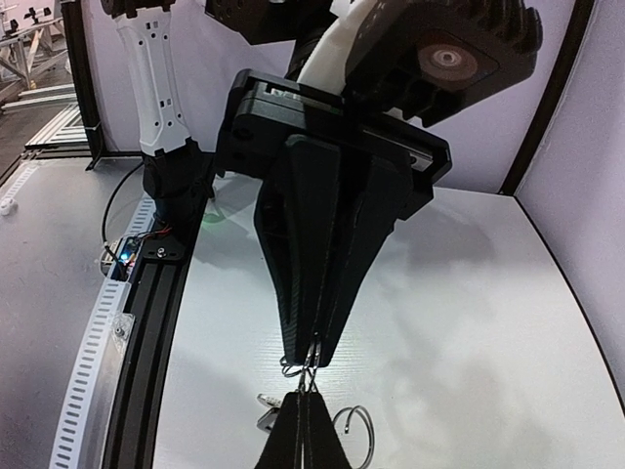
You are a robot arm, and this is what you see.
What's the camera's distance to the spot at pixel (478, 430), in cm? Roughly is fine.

Roughly 33 centimeters from the viewpoint.

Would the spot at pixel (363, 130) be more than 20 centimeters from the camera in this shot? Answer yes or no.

No

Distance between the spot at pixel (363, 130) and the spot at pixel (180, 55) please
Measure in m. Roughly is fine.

About 0.56 meters, straight-line.

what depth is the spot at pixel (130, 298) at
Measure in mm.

421 millimeters.

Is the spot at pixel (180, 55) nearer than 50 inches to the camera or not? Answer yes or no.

Yes

